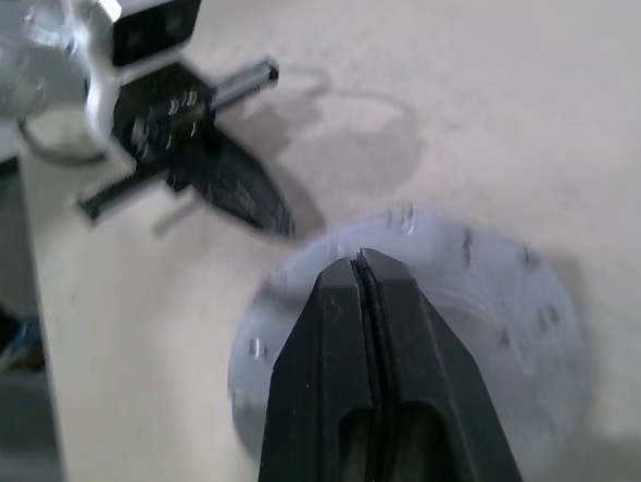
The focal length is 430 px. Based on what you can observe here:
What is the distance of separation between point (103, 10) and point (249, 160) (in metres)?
0.090

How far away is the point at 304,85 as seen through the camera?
0.333 meters

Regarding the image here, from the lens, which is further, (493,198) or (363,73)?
(363,73)

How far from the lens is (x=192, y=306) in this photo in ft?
0.744

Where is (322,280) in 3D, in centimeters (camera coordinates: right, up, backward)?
(0.0, -0.7, -8.2)

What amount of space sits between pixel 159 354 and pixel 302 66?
0.250m

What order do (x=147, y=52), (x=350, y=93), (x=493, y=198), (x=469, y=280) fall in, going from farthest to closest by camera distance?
(x=350, y=93) > (x=493, y=198) > (x=147, y=52) > (x=469, y=280)

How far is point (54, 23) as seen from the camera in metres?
0.204

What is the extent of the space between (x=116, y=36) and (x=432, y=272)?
0.140m

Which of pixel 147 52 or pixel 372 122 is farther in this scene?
pixel 372 122

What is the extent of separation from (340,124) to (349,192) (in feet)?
0.212

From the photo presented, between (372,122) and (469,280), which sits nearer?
(469,280)

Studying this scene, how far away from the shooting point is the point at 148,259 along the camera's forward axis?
0.815 ft

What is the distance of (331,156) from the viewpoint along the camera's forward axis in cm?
27.9

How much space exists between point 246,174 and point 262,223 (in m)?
0.029

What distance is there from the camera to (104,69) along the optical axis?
0.176 meters

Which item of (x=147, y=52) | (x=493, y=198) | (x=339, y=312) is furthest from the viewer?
(x=493, y=198)

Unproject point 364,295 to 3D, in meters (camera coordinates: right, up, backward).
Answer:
(0.008, -0.010, -0.078)

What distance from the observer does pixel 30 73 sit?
0.685ft

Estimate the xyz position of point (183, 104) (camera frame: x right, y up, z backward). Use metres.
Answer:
(-0.067, 0.066, -0.206)

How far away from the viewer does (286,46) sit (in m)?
0.374

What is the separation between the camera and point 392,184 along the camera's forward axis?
0.256 m

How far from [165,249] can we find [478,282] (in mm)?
187
